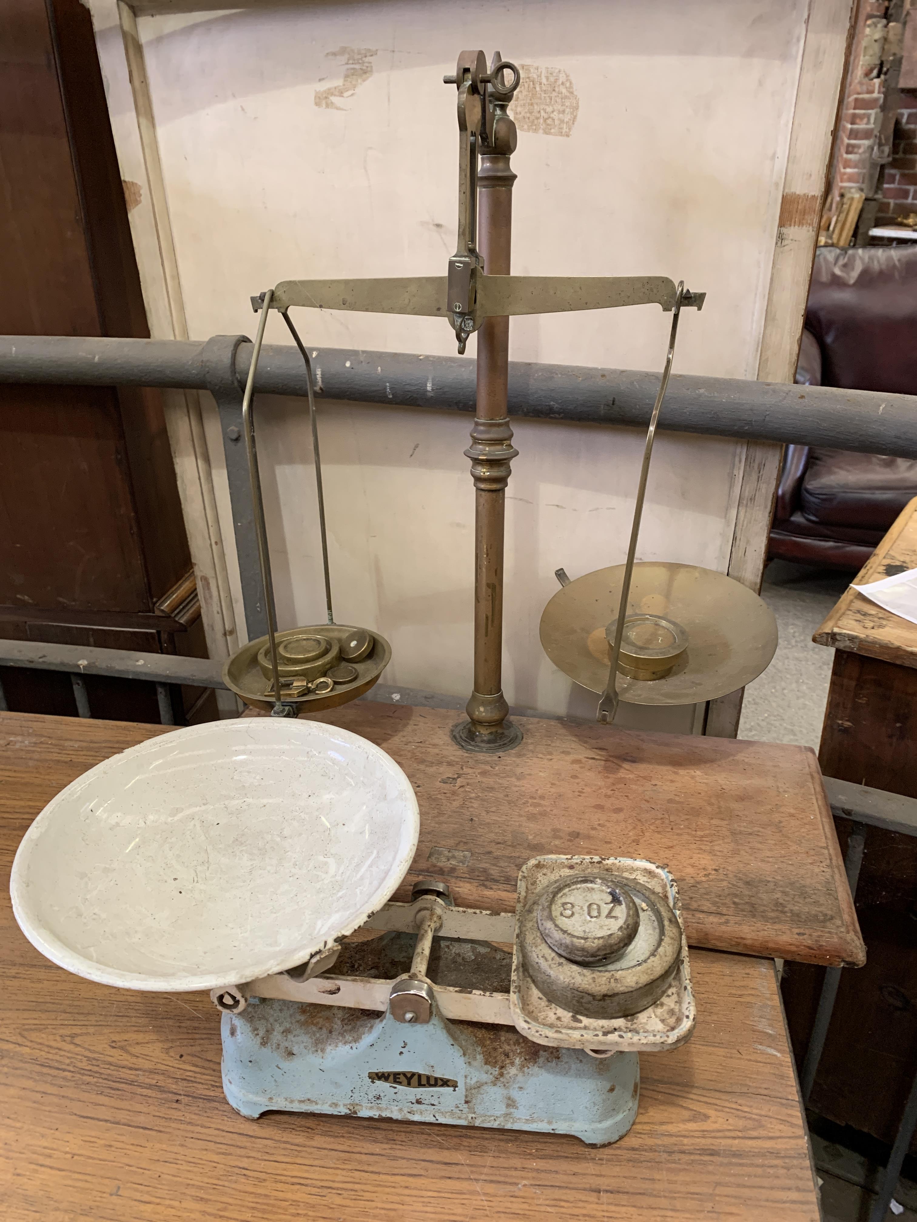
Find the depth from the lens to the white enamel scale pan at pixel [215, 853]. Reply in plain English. The white enamel scale pan at pixel [215, 853] sits about 29.3 inches away.
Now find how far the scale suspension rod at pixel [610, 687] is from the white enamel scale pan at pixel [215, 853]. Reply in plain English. The distance is about 12.1 inches.
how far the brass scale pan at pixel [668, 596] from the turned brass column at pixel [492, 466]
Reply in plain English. approx 10.1 inches
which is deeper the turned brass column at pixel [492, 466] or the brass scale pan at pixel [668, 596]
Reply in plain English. The brass scale pan is deeper.
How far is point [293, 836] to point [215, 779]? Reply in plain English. Roughly 2.8 inches.
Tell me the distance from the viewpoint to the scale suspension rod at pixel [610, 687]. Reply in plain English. The scale suspension rod at pixel [610, 687] sits about 33.0 inches away.
